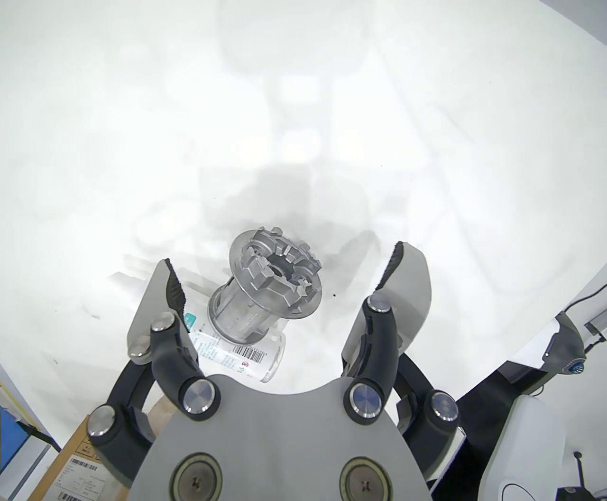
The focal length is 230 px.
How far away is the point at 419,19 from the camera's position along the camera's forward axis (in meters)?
0.090

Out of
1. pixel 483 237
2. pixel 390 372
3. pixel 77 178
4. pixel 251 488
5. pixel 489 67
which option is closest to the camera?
pixel 251 488

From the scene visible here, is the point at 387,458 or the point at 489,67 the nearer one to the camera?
the point at 387,458

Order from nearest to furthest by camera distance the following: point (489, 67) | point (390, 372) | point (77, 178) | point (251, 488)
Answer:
point (251, 488), point (390, 372), point (489, 67), point (77, 178)

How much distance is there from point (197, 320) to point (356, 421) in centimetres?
12.6

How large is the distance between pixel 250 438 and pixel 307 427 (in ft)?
0.045

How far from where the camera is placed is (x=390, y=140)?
0.374 feet

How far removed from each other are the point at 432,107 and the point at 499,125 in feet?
0.119

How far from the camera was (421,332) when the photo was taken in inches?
6.59

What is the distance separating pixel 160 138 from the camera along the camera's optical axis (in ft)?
0.432

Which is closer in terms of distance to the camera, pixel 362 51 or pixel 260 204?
pixel 362 51

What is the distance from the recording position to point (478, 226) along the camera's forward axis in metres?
0.126

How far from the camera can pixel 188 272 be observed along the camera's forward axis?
17.5 cm

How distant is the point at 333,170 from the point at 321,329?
0.124m

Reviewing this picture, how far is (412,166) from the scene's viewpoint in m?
0.118

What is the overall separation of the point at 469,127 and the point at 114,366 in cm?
38.4

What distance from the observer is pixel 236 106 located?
11.8 cm

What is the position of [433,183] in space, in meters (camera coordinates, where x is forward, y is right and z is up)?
(0.120, 0.080, 0.033)

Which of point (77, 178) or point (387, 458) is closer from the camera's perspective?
point (387, 458)

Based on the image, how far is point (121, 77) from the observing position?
4.70 inches

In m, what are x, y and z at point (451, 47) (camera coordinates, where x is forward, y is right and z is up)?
(0.092, 0.075, 0.089)

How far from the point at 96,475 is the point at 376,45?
50.5 cm

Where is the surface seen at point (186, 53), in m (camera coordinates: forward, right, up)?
(0.110, -0.051, 0.096)
